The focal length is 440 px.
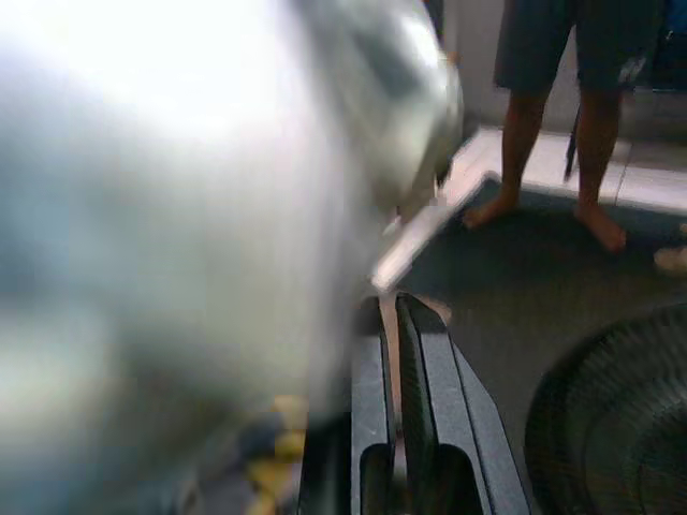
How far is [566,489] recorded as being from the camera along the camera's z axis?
1.225 feet

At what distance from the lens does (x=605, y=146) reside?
41.36 inches

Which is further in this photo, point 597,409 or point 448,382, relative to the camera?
point 597,409

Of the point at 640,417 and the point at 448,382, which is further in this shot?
the point at 640,417

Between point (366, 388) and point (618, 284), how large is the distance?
1.062 m

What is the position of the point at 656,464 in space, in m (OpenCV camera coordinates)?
(0.244, 0.167, 0.342)

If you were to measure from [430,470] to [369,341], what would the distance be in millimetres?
22

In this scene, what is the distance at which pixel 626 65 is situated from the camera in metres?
0.945

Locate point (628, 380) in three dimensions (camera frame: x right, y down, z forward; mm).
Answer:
(232, 106, 356)

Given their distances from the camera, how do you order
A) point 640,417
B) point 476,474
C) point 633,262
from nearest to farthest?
point 476,474, point 640,417, point 633,262

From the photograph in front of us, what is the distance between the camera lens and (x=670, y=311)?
0.331m

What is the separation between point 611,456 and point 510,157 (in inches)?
36.59

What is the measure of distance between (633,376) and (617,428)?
46mm

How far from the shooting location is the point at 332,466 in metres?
0.059

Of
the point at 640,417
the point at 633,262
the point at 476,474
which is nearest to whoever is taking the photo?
the point at 476,474

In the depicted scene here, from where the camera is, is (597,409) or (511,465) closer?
(511,465)

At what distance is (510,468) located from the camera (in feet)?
0.199

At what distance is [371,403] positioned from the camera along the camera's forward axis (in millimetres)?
66

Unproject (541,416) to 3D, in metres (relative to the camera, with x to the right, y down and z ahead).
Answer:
(0.174, 0.147, 0.386)

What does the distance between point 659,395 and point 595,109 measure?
87.7cm

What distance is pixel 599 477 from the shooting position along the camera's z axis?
0.363 meters

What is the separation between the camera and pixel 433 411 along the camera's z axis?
6.6cm
